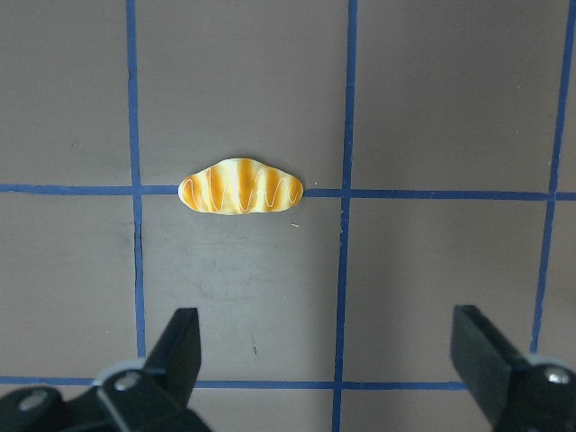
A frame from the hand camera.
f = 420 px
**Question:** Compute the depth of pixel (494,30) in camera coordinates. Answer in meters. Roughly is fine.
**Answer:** about 0.45 meters

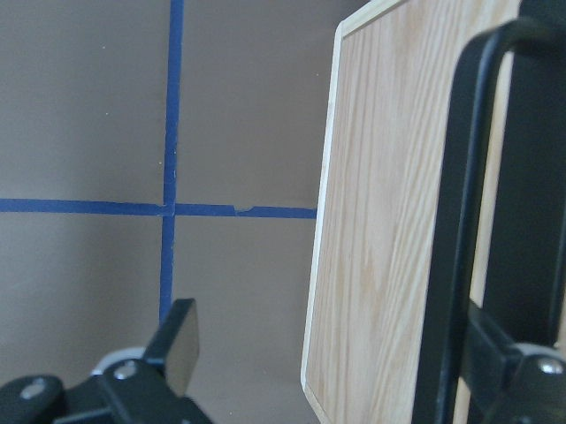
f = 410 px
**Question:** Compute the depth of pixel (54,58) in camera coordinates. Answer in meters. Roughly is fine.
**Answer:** about 0.30 meters

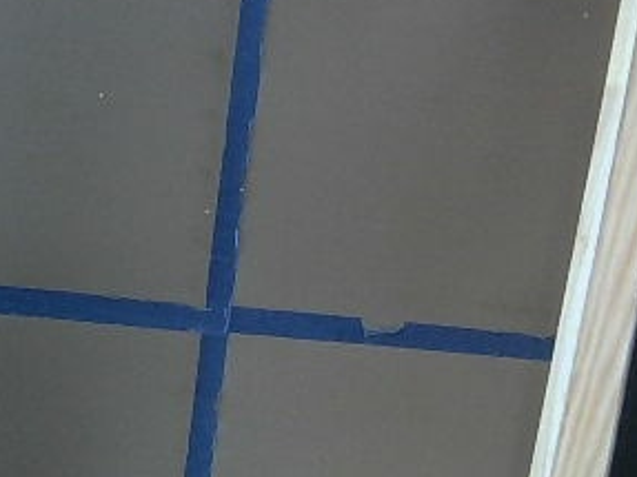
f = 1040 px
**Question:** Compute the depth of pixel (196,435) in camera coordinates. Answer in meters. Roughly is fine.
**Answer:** about 0.37 meters

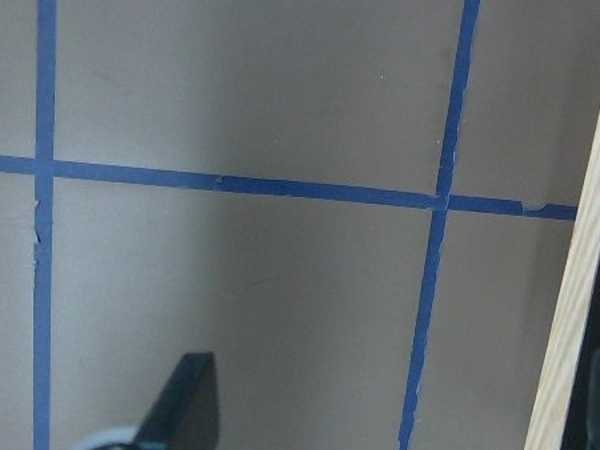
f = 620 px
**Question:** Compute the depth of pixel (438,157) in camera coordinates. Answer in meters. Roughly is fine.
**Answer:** about 0.38 meters

